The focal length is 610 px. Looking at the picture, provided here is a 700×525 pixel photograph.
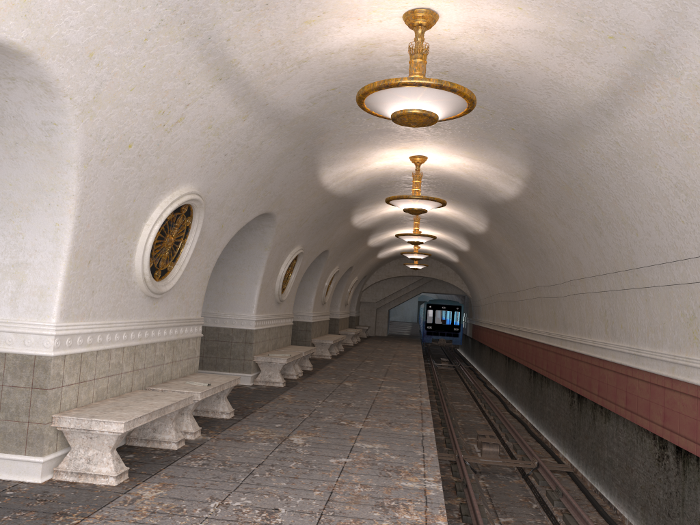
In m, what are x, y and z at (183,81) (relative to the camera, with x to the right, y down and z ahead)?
(-1.34, -1.46, 4.89)

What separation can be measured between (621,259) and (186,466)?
5671 mm

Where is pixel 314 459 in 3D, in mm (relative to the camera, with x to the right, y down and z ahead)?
(-350, 1922, 5908)

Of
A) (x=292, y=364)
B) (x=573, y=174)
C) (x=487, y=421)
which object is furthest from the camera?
(x=487, y=421)

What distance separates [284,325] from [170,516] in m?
8.97

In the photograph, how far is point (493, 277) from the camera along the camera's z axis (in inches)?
744

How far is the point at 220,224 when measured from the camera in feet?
25.4

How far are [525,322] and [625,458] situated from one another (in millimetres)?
7318

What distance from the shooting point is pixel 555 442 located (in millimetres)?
11916

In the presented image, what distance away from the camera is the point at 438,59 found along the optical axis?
6022 mm

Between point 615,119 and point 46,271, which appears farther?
point 615,119

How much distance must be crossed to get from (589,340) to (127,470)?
7.30 meters

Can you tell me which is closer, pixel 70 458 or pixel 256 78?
pixel 70 458

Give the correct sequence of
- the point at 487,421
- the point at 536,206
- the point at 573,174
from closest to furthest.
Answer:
the point at 573,174 → the point at 536,206 → the point at 487,421

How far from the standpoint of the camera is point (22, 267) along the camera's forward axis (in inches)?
190

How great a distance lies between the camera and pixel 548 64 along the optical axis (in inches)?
214

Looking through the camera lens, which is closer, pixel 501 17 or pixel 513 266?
pixel 501 17

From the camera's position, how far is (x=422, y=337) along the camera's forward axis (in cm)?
3533

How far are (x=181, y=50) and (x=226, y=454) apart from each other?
12.1ft

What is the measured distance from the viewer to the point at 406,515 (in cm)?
450

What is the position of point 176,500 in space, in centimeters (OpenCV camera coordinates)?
(-129, 176, 449)

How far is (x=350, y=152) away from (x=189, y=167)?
136 inches

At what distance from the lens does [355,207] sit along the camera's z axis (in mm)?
13187
